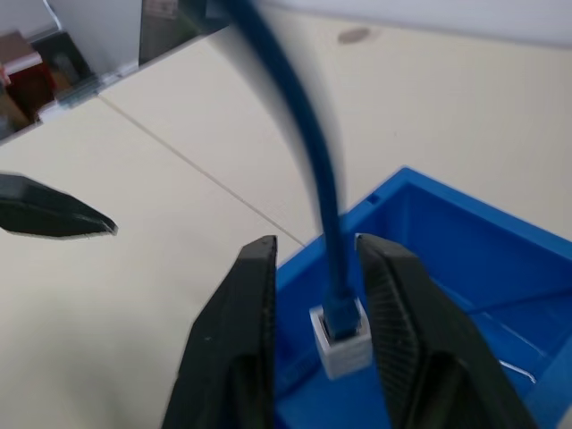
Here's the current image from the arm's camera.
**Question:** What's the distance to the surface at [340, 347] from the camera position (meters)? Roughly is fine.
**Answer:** ~0.10 meters.

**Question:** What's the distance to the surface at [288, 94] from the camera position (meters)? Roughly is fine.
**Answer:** ~0.07 meters.

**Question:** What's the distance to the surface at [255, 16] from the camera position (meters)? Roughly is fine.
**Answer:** ~0.06 meters.

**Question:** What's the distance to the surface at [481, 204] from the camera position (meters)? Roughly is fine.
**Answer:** ~0.18 meters.

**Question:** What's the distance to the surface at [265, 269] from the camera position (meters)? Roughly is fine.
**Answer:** ~0.08 meters.

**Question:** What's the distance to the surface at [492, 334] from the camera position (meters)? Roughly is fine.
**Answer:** ~0.20 meters.

